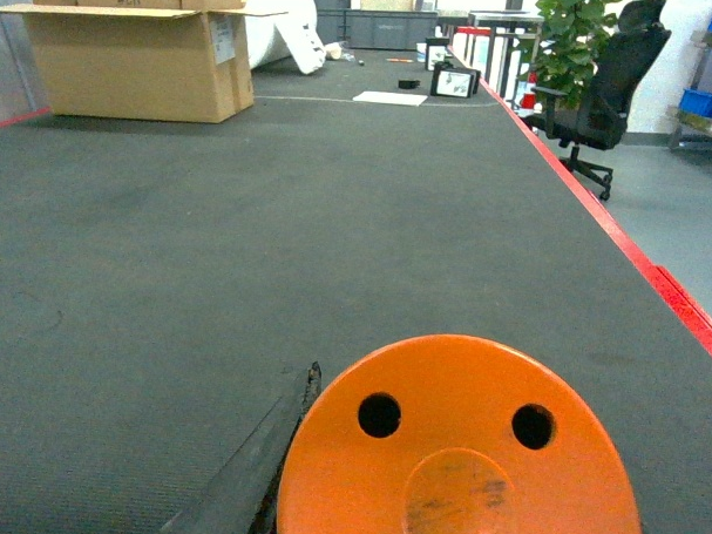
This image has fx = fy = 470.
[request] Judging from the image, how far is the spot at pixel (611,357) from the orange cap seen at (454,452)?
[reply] around 448 mm
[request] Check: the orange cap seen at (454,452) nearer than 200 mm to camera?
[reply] yes
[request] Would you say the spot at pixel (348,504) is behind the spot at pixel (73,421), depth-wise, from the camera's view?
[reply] no
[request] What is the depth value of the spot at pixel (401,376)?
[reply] around 65 mm
